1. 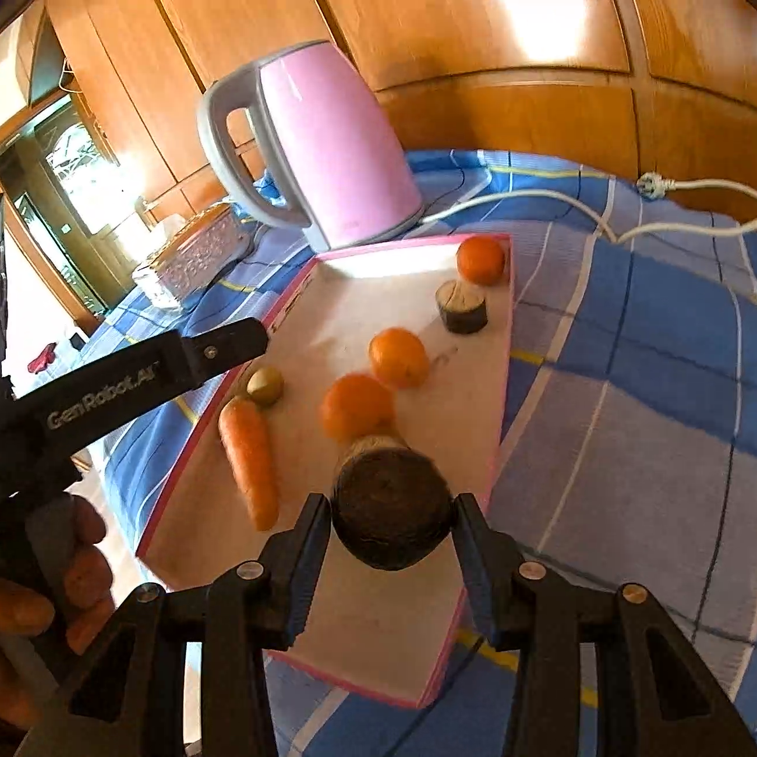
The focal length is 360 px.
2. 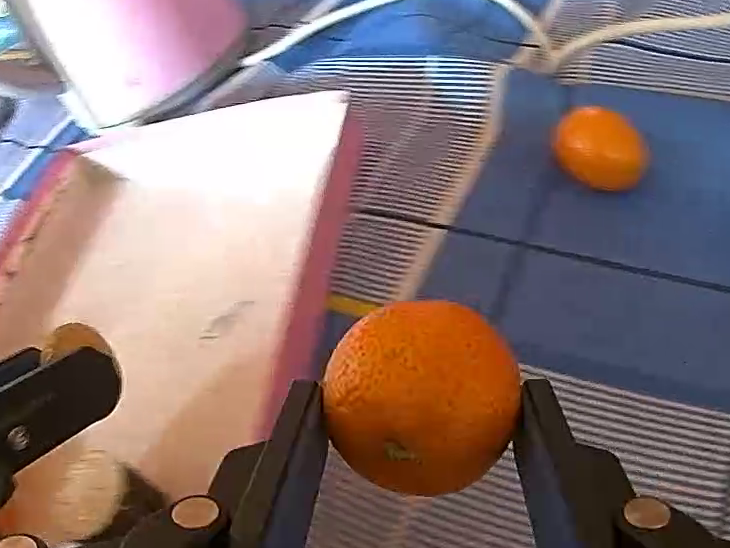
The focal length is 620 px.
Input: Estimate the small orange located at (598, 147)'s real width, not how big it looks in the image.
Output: 4.1cm wide.
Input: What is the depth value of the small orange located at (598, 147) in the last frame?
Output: About 24.1cm from the camera.
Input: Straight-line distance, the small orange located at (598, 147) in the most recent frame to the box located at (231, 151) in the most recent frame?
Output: roughly 18.2cm
